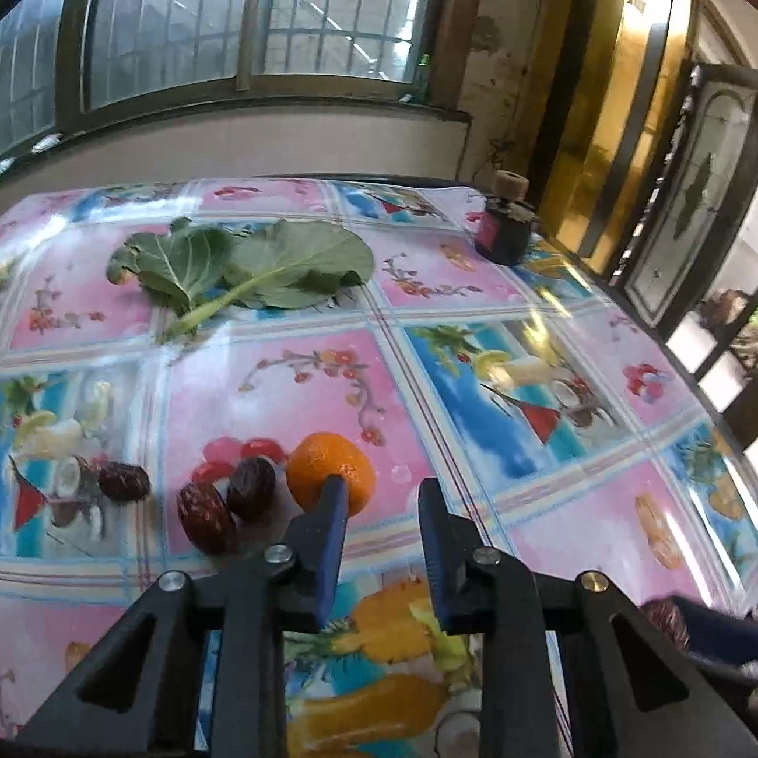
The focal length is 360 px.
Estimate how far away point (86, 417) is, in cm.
15.1
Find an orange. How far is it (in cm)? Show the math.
Position in the image: (323, 453)
Opposite edges: (286, 467), (375, 478)
Span in the image = √((375 − 286)² + (478 − 467)²) = 90 px
Real span ≈ 3.4 cm
Distance from the camera = focal length × real span / span in the image = 360 × 3.4 / 90 = 13.6 cm
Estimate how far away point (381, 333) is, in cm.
22.9
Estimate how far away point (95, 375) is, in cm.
16.8
